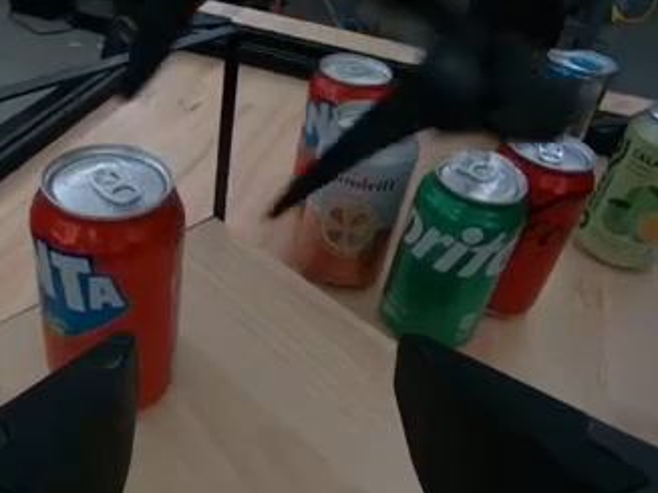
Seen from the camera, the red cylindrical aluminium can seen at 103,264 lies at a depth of 247 millimetres.
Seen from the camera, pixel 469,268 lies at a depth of 407 millimetres.
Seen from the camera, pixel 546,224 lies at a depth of 445 millimetres.
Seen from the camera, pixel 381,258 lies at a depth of 490 millimetres.
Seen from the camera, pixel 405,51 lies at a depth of 871 millimetres.
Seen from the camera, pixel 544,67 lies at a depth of 224 millimetres.
